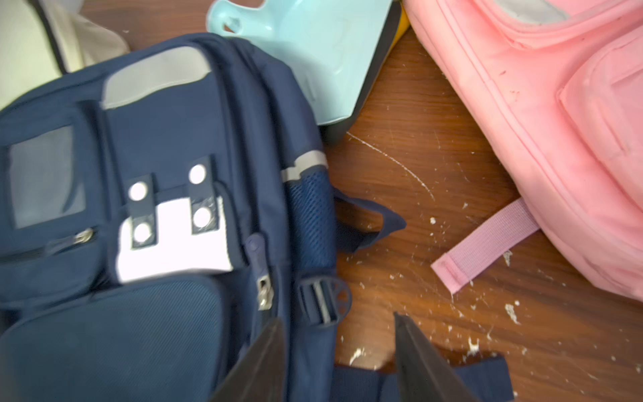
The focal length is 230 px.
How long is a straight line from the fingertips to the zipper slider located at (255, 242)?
7.3 centimeters.
